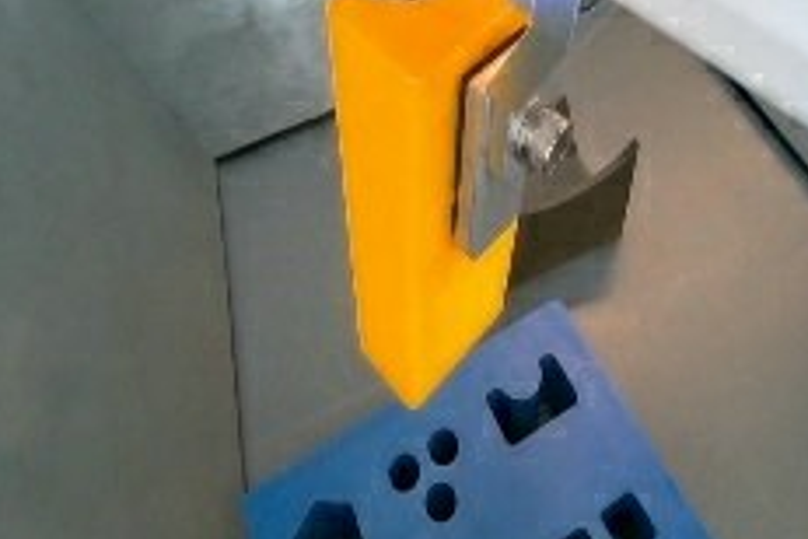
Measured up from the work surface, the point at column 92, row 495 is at 0.082 metres.
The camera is 0.357 metres above the work surface.
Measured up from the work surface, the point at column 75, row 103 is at 0.103 metres.
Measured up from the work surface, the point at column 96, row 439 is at 0.082 metres.
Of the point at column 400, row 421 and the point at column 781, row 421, the point at column 400, row 421 is higher.
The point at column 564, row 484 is 0.049 metres above the work surface.
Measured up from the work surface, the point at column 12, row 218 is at 0.125 metres.
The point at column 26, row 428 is 0.108 metres above the work surface.
